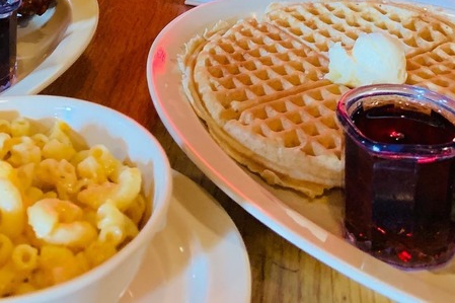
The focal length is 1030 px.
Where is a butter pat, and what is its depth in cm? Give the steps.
Pixel: (368, 62)
Opposite edges: (328, 67), (405, 57)
Size in pixels = √((405 − 328)² + (67 − 57)²) = 78 px
Real size ≈ 3.9 cm
Distance from the camera = focal length × real size / size in pixels = 1030 × 3.9 / 78 = 51.5 cm
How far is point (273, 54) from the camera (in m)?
0.562
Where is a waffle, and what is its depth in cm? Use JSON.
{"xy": [298, 97], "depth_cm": 52.4}
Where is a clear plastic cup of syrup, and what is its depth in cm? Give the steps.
Pixel: (405, 171)
Opposite edges: (397, 84), (411, 267)
Size in pixels = √((411 − 397)² + (267 − 84)²) = 184 px
Real size ≈ 7.4 cm
Distance from the camera = focal length × real size / size in pixels = 1030 × 7.4 / 184 = 41.4 cm
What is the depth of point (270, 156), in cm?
46.3
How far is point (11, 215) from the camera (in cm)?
38.8
